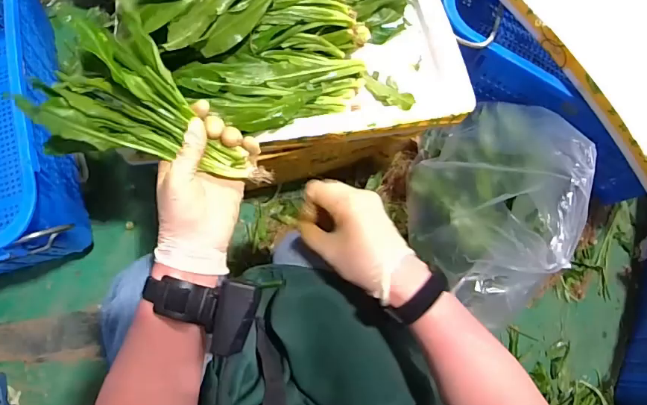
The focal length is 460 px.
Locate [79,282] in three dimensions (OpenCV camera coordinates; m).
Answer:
(-0.465, 0.173, 0.803)

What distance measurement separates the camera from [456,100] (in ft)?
1.778

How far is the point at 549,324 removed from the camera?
867 millimetres

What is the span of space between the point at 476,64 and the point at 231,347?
0.550 m

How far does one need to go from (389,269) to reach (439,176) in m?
0.374

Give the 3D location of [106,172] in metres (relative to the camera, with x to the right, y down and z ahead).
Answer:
(-0.403, -0.049, 0.787)

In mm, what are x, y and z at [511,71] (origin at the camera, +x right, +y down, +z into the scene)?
(302, -185, 653)

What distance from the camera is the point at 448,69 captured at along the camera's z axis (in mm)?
557

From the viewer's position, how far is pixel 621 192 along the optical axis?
880mm

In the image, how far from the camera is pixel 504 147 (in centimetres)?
68.2

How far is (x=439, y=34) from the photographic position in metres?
0.570

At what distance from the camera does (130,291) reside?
43.5 centimetres

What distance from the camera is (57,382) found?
74.6cm

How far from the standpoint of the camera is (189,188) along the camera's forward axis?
387 mm
